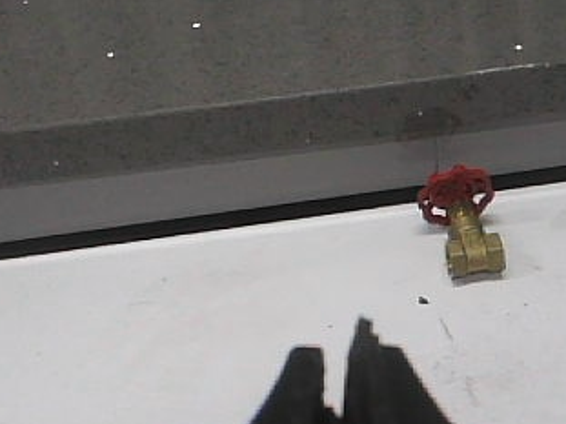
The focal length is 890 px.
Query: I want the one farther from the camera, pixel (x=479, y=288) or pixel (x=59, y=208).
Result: pixel (x=59, y=208)
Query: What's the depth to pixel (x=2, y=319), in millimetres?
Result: 583
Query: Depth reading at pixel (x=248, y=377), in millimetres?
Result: 507
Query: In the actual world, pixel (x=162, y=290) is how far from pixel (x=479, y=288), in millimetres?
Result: 204
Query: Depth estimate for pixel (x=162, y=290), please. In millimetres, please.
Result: 587
